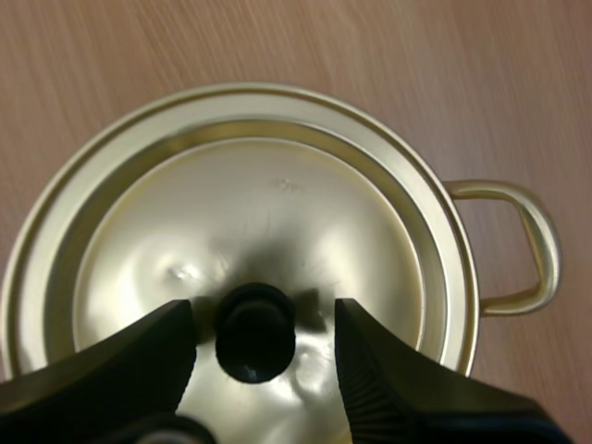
So which is further, the lid at column 269, row 213 or pixel column 30, row 387?
Answer:
The lid at column 269, row 213
Check which of pixel column 417, row 16 and the black knob at column 254, row 334 is farther from the camera.
Answer:
Pixel column 417, row 16
How much further away from here is pixel column 389, row 81 than pixel column 187, row 154?
Answer:
75 millimeters
Find the distance between pixel column 459, row 30 and the camera.
Answer:
214 millimeters
Distance of the lid at column 269, row 213 relative to pixel column 281, row 20?
Answer:
125 millimeters
Can you tell how far pixel column 330, row 78 is from the camera?
Answer:
204 millimeters
Is pixel column 281, row 20 at less than 90 millimeters from the camera?
Answer:
No
